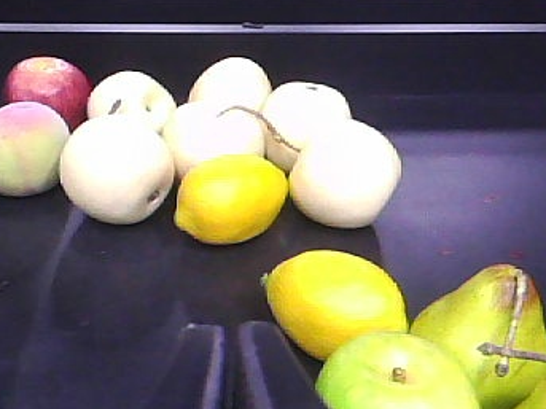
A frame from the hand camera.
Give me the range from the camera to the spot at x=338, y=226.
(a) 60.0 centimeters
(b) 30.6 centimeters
(a) 60.0 centimeters
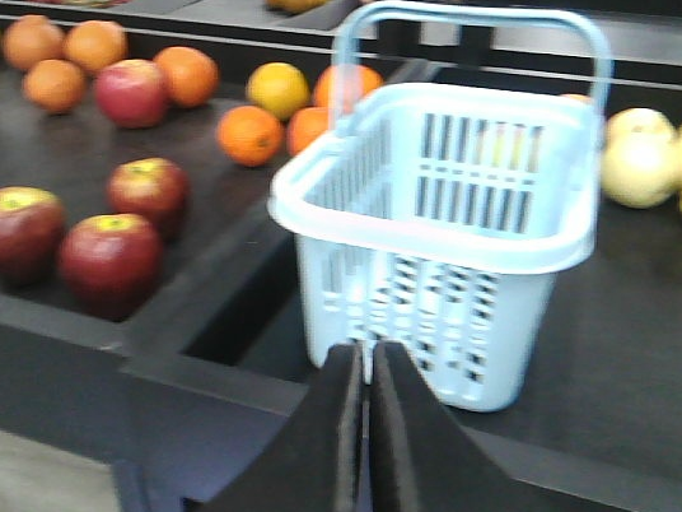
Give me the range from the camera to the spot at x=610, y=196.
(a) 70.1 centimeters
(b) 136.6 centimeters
(a) 70.1 centimeters
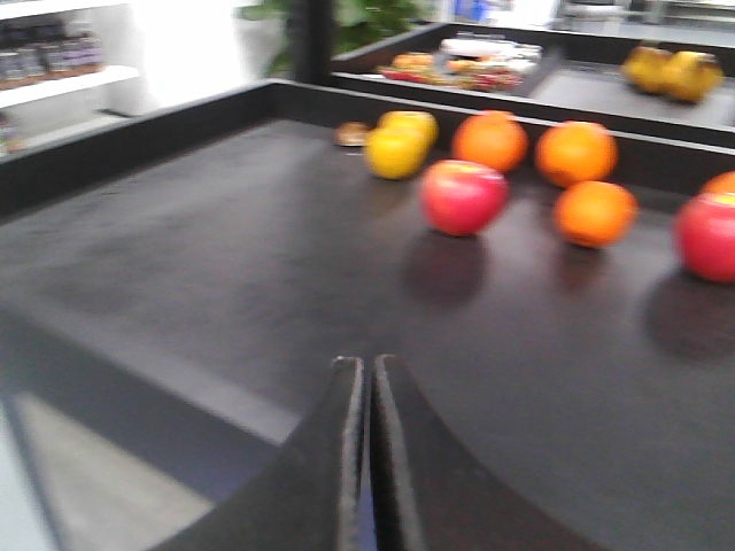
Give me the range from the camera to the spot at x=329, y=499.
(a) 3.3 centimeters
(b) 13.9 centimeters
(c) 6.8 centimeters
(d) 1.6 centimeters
(c) 6.8 centimeters
